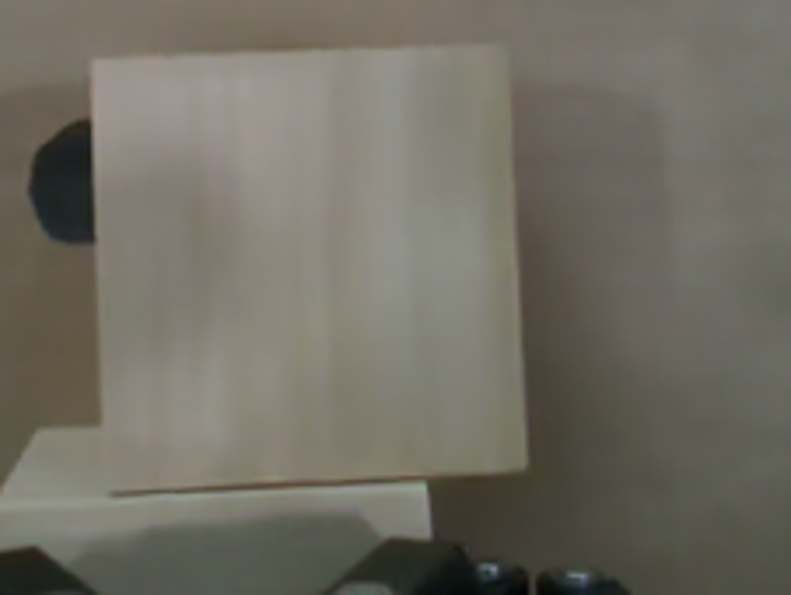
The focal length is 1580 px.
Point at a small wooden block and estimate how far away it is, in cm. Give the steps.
Location: (306, 169)
Opposite edges: (100, 276), (516, 258)
Size in the image = √((516 - 100)² + (276 - 258)²) = 416 px
True size ≈ 5.8 cm
Distance = focal length × true size / size in the image = 1580 × 5.8 / 416 = 22.0 cm
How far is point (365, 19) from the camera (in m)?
0.28
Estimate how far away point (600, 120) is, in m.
0.28
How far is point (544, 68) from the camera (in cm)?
28.4
